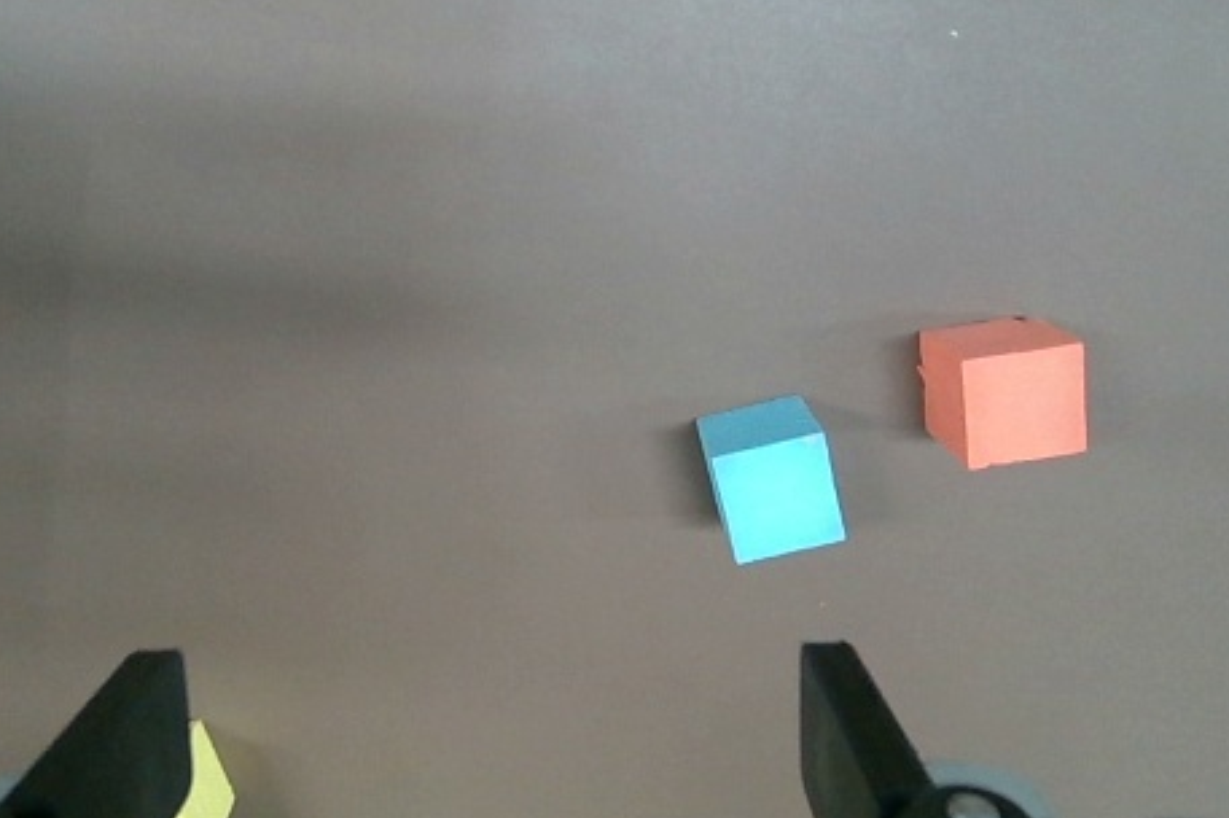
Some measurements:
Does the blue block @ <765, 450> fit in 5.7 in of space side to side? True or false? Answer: True.
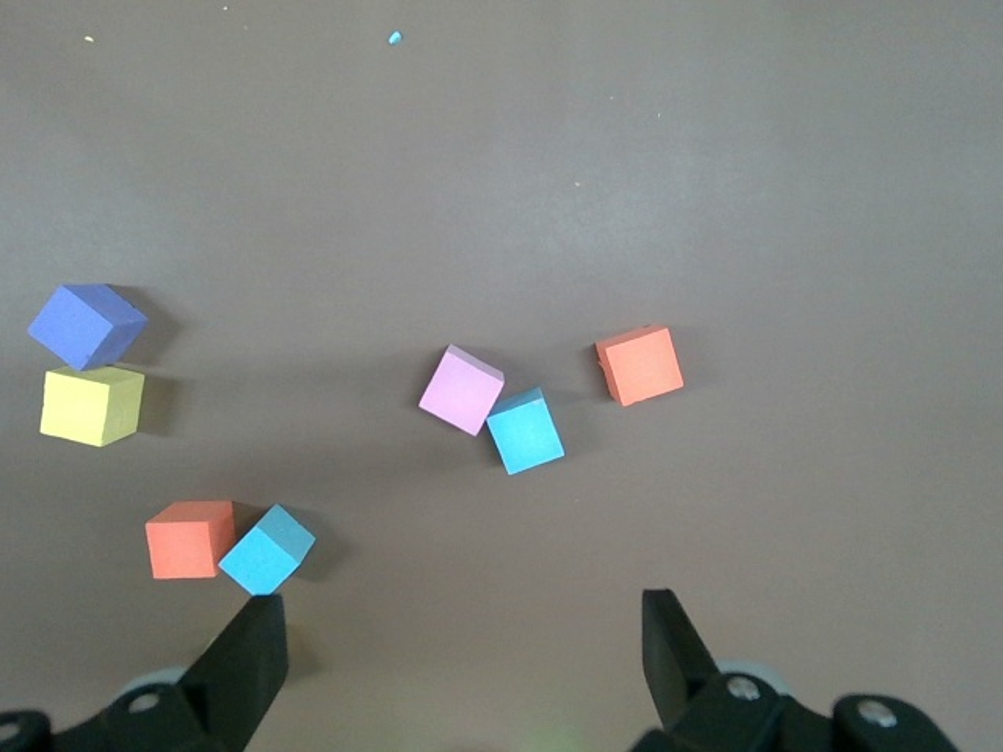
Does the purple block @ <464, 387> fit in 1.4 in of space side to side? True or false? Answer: False.
